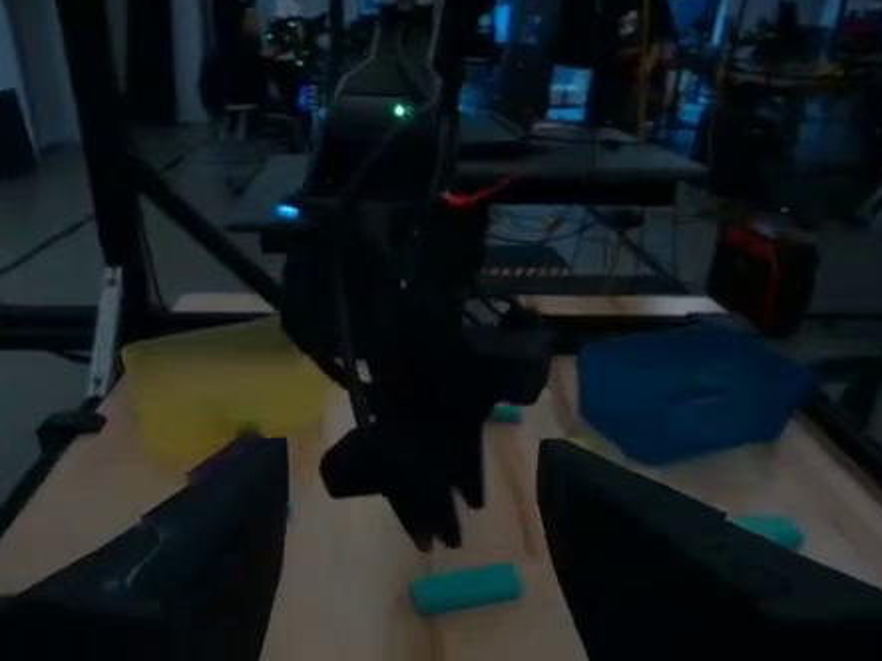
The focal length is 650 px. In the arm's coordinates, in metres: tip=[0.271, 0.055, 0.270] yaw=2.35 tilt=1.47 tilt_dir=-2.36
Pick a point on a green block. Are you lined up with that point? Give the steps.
Green block: at (480, 586)
Spot straight below the gripper: below the image
Error right in the image ≈ 0.067 m
Error up in the image ≈ 0.236 m
Image right, in the arm's axes = (cos(yaw), sin(yaw)) = (cos(2.35), sin(2.35)) = (-0.703, 0.711)
Image up, in the arm's axes = (-sin(yaw), cos(yaw)) = (-0.711, -0.703)
Move = error right × image right + error up × image up = 0.067 × (-0.703, 0.711) + 0.236 × (-0.711, -0.703) = (-0.215, -0.118) m
Target = tip + move = (0.271, 0.055) + (-0.215, -0.118) = (0.056, -0.063) m
Distance to move = √((-0.215)² + (-0.118)²) = 0.245 m
Lined up (within 0.02 m)? 0.245 ≥ 0.02, so no
